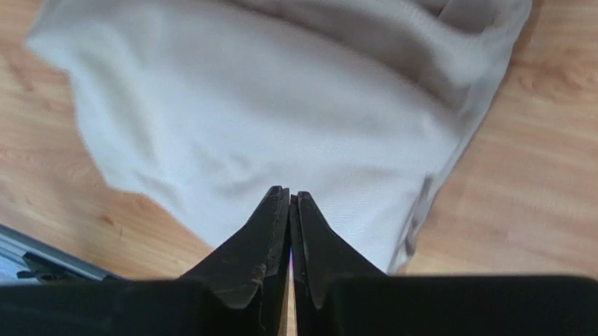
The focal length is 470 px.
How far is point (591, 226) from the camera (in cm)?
23.3
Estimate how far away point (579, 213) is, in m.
0.232
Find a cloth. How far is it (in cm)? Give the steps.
Location: (279, 50)
Edge pixels: (29, 33), (489, 105)
Size in pixels = √((489 − 29)² + (105 − 33)²) = 466 px
Actual size ≈ 21.5 cm
Distance from the camera = focal length × actual size / size in pixels = 470 × 21.5 / 466 = 21.7 cm
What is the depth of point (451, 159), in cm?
21.1
